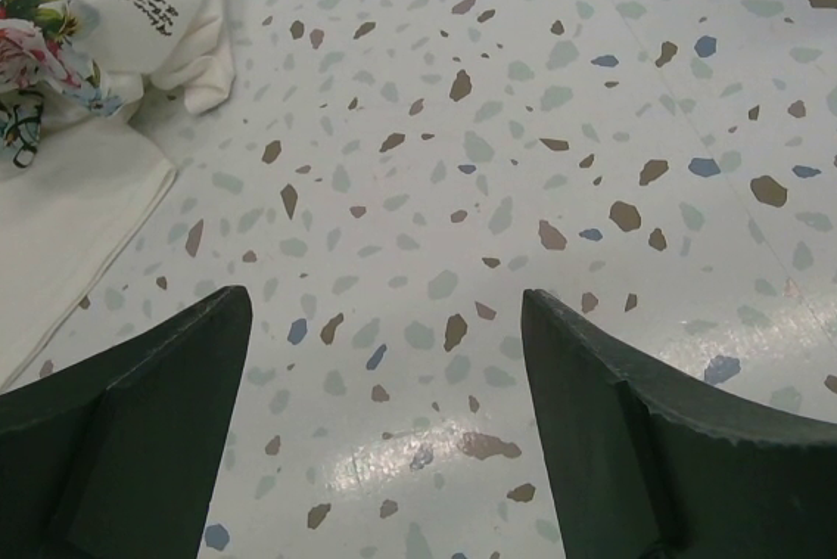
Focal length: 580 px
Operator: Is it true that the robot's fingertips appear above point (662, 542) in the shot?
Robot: Yep.
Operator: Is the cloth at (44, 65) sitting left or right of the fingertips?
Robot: Left.
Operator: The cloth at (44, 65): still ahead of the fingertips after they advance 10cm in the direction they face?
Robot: Yep.
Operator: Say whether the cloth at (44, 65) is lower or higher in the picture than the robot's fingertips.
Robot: Higher.
